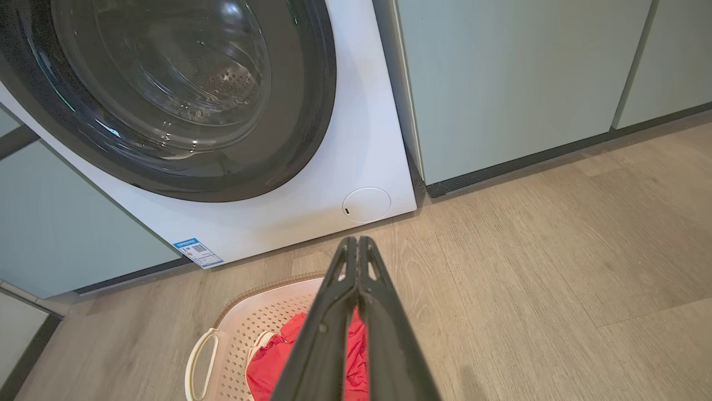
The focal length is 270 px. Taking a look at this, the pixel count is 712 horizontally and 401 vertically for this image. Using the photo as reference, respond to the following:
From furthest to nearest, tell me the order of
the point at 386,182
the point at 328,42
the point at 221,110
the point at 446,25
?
the point at 386,182 > the point at 221,110 > the point at 446,25 > the point at 328,42

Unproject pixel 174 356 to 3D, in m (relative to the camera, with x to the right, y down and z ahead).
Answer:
(-0.417, 0.366, 0.622)

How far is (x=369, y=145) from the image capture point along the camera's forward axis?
529mm

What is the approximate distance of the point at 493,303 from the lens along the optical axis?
1.617 ft

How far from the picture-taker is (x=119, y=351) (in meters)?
0.687

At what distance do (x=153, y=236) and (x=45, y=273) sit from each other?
39.9cm

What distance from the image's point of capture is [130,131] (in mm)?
473

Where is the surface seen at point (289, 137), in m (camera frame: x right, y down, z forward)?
(-0.111, -0.104, 0.471)

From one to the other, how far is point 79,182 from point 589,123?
1062 millimetres

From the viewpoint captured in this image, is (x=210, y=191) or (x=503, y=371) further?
(x=210, y=191)

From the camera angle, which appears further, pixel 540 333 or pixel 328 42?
pixel 540 333

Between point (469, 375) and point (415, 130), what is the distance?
0.430 metres

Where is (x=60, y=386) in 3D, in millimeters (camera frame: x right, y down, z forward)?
(-776, 498, 669)

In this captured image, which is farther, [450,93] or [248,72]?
[450,93]

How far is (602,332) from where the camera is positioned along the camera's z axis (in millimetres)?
407

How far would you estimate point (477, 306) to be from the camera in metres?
0.499

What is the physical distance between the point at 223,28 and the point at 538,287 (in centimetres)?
66.7

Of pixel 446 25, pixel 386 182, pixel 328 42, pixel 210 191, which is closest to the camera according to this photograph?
pixel 328 42

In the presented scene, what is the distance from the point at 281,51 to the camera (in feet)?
1.280

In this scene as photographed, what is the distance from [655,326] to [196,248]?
2.994ft

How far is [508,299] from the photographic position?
489mm

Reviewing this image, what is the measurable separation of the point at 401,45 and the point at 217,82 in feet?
1.000

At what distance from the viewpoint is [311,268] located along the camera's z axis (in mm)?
675
